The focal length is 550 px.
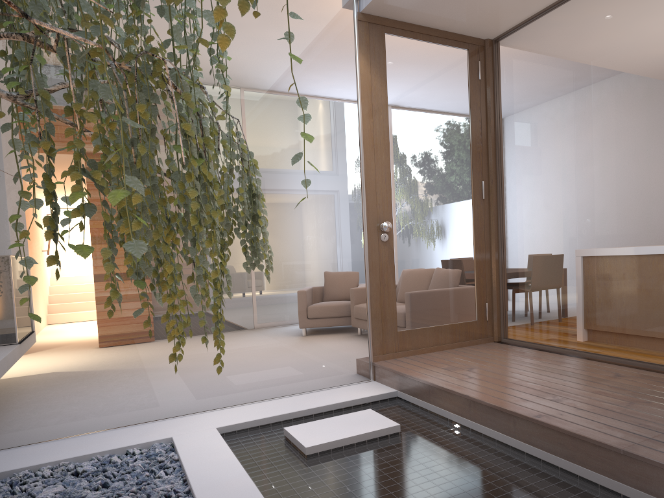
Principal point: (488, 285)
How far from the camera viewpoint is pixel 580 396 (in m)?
2.77

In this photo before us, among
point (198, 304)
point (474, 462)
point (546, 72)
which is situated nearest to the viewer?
point (198, 304)

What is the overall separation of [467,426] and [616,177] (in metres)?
1.77

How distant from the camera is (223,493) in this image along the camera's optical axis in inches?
84.4

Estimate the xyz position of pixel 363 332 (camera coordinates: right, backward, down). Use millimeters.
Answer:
(-867, -3899, 332)

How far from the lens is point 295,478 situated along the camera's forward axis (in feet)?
7.83

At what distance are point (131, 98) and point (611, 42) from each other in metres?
3.00

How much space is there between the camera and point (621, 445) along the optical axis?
2.07 m

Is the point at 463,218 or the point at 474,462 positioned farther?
the point at 463,218

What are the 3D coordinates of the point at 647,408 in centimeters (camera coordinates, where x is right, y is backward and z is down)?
(76, -252, 57)

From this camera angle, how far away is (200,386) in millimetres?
3314

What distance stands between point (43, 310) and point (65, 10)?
2032mm

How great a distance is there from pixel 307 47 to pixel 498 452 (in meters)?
2.89

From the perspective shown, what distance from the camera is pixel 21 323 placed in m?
2.83

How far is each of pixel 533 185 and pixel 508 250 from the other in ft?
1.91

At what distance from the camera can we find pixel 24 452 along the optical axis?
2753mm

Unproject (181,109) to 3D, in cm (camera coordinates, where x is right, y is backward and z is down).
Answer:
(-60, -106, -34)

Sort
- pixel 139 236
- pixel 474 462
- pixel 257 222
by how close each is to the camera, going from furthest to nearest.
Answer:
pixel 474 462 → pixel 257 222 → pixel 139 236

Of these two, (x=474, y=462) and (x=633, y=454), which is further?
(x=474, y=462)

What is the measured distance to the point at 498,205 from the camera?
14.7 feet

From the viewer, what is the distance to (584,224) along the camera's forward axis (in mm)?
3699

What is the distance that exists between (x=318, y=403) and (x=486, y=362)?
3.65 ft

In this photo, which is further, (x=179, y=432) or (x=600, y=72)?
(x=600, y=72)
